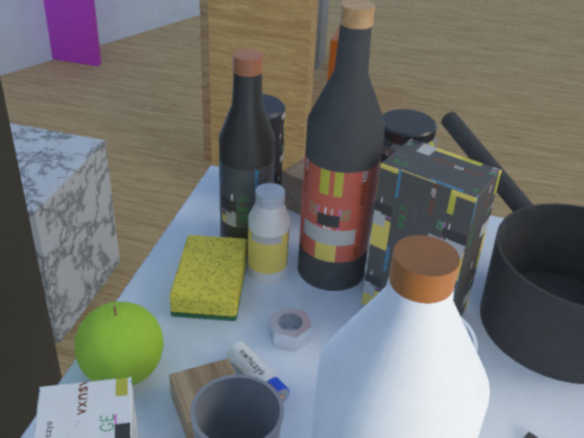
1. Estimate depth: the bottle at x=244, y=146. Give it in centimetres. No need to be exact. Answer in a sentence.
It's roughly 73cm from the lens.
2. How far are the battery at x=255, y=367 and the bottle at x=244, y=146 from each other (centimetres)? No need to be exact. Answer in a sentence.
It's about 23cm.
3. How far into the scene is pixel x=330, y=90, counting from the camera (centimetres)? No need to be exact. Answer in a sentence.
Its depth is about 66cm.
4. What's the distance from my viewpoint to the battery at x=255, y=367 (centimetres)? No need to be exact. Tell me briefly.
65cm from the camera.
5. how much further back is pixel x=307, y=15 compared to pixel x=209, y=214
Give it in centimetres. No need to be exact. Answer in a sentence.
Pixel x=307, y=15 is farther by 122cm.
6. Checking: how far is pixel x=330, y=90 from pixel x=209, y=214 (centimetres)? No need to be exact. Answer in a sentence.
It's about 28cm.
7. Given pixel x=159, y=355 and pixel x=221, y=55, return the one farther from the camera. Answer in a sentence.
Pixel x=221, y=55 is the more distant one.
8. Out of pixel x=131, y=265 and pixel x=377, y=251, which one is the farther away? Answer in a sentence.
Pixel x=131, y=265 is farther.
